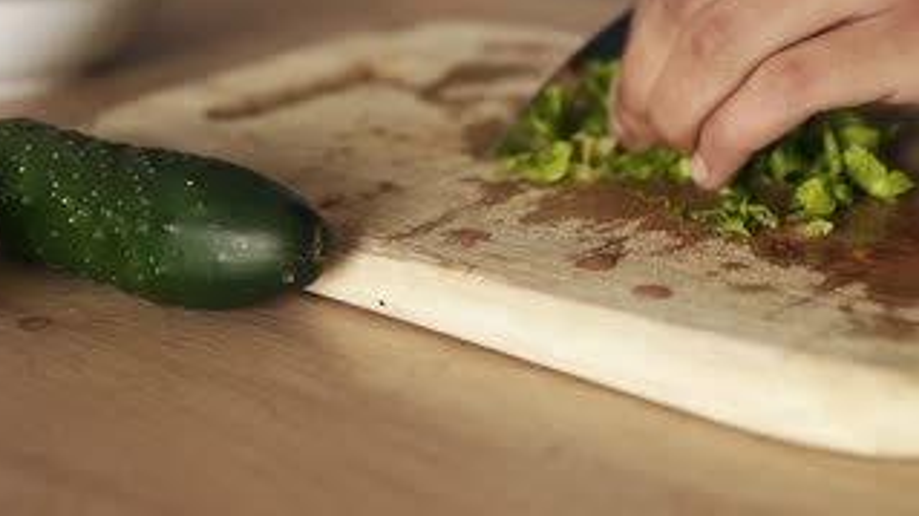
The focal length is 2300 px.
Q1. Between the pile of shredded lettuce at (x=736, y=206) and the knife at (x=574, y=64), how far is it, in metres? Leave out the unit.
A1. 0.102

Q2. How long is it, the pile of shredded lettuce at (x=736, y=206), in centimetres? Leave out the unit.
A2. 10.1

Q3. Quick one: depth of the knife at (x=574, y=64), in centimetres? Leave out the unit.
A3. 63.6

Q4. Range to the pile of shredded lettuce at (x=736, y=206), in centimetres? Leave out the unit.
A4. 55.0

